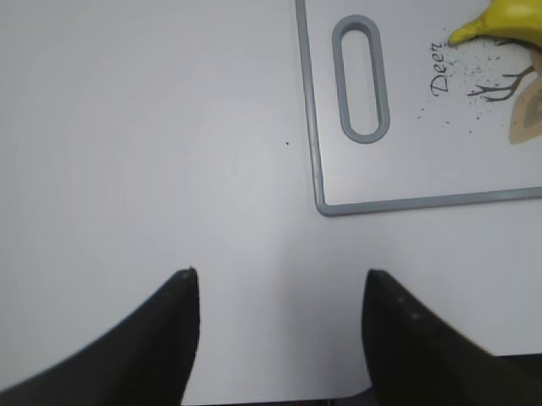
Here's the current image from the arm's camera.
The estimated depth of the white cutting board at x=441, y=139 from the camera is 342 millimetres.
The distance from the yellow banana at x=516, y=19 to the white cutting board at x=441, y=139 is 103 millimetres.
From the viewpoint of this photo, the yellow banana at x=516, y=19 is 320 millimetres away.
